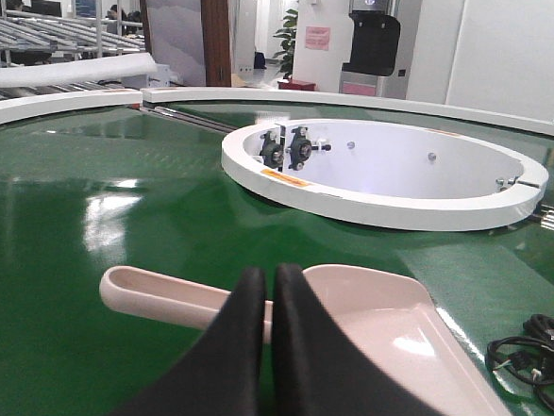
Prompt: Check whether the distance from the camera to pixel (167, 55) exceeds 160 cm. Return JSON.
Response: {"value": true}

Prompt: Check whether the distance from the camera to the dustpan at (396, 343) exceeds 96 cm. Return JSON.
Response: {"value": false}

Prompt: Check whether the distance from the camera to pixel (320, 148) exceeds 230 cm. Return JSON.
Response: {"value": false}

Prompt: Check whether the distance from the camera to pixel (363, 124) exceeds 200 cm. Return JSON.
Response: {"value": false}

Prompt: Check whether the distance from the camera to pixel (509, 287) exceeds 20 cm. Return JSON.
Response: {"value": true}

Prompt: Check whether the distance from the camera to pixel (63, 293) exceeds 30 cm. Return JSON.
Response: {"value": true}

